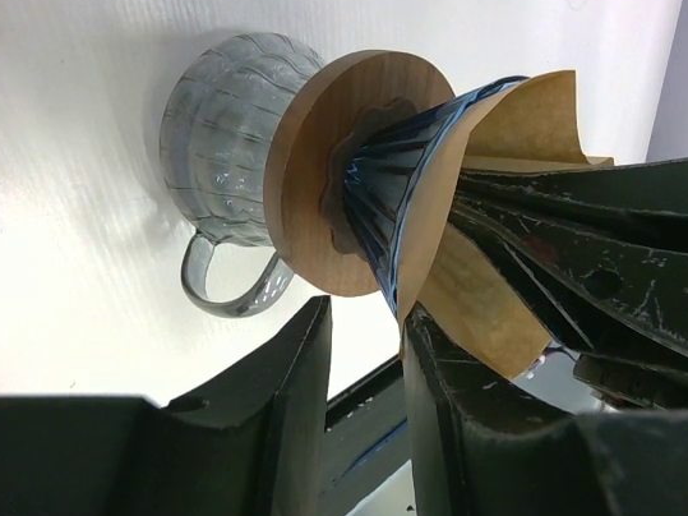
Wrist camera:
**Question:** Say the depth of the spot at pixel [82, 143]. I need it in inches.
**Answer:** Around 8.7 inches

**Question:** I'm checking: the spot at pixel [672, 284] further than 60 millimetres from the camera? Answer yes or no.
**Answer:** Yes

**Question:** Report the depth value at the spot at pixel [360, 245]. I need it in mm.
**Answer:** Around 182 millimetres

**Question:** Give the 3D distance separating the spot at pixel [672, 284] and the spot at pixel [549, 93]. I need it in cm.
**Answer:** Around 6.7 centimetres

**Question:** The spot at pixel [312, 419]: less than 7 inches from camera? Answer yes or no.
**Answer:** Yes

